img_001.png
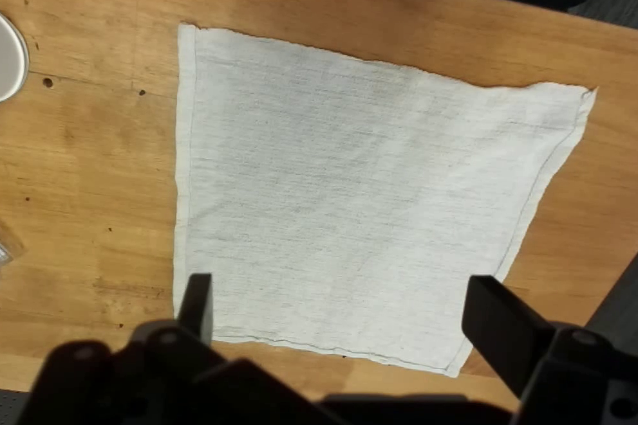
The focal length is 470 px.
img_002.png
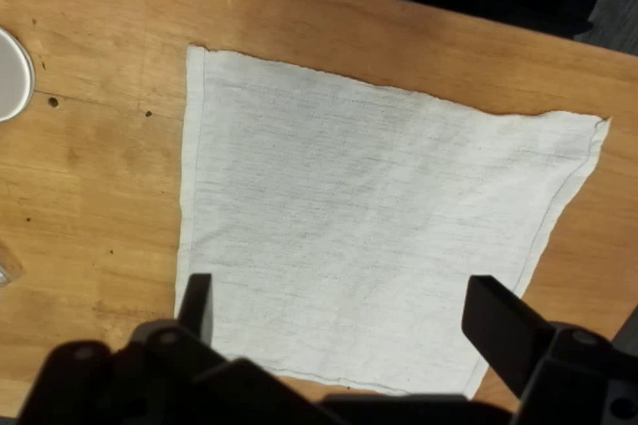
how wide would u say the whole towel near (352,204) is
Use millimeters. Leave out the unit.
409
